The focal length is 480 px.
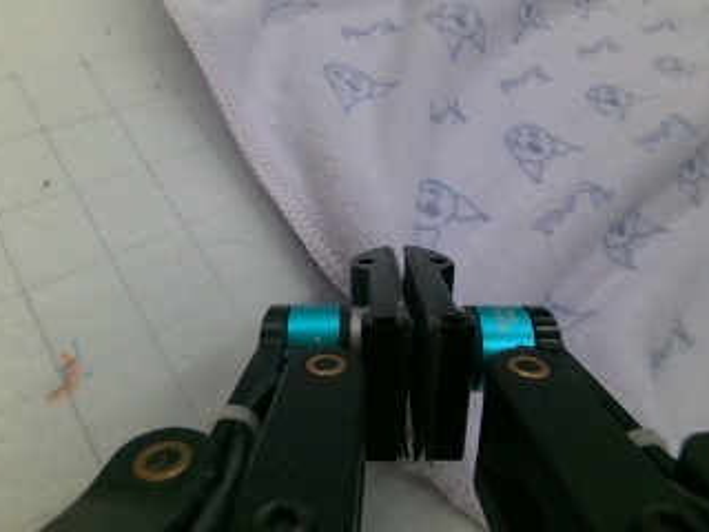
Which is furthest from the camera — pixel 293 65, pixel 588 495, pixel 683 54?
pixel 683 54

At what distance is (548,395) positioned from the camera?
65 millimetres

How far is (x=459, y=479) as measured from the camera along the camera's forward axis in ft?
0.293

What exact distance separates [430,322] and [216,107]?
110 millimetres

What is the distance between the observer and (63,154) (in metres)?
0.130

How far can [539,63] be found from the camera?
198 mm

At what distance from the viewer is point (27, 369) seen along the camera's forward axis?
0.100 metres

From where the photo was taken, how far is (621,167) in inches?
6.66

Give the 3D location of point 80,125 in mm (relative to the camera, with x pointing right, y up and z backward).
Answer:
(-79, 41, -137)

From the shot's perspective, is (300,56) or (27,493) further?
(300,56)

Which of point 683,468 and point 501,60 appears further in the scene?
point 501,60

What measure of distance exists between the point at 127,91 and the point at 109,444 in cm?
10.6

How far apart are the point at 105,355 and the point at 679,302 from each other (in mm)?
154

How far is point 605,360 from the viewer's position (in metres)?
0.113

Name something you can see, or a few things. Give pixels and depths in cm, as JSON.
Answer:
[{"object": "cloth", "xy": [599, 167], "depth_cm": 16.7}]

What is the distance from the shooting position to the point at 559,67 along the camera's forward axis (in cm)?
19.9

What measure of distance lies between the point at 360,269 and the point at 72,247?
0.075m

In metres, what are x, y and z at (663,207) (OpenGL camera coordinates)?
(0.108, 0.021, -0.168)
